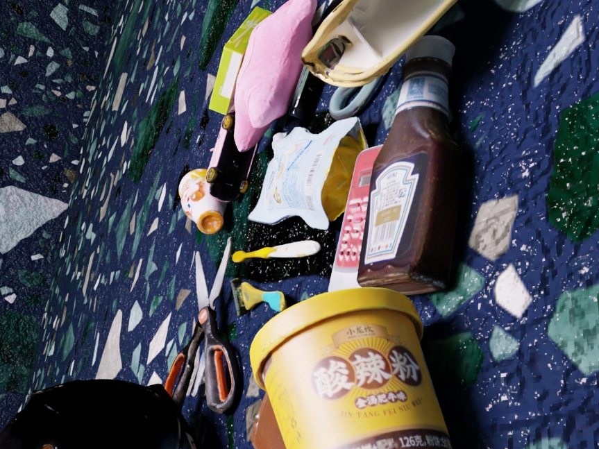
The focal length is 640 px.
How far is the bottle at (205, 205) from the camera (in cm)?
86.5
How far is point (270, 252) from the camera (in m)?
0.680
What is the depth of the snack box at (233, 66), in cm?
82.2
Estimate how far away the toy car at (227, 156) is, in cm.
82.5
